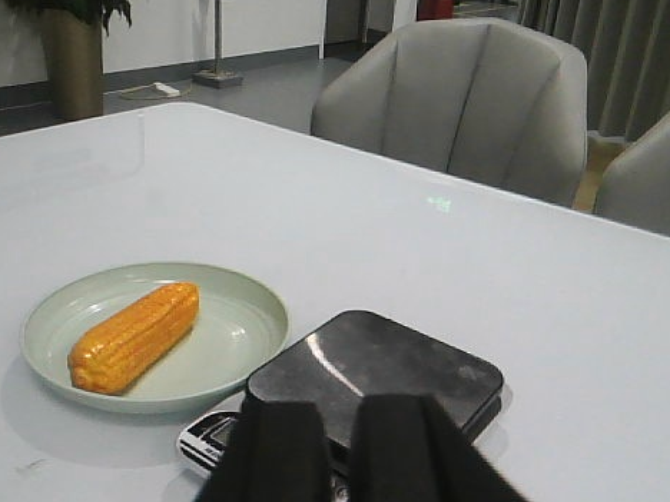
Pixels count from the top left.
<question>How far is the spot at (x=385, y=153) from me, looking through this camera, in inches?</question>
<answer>It's 51.3 inches away.</answer>
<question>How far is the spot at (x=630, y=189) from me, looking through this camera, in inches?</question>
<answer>It's 41.1 inches away.</answer>
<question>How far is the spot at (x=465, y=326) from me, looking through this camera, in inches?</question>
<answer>It's 24.3 inches away.</answer>
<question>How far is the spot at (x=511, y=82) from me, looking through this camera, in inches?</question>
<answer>It's 47.0 inches away.</answer>
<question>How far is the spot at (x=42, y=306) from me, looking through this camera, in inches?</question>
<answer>It's 21.4 inches away.</answer>
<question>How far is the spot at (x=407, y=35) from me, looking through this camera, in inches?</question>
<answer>It's 50.0 inches away.</answer>
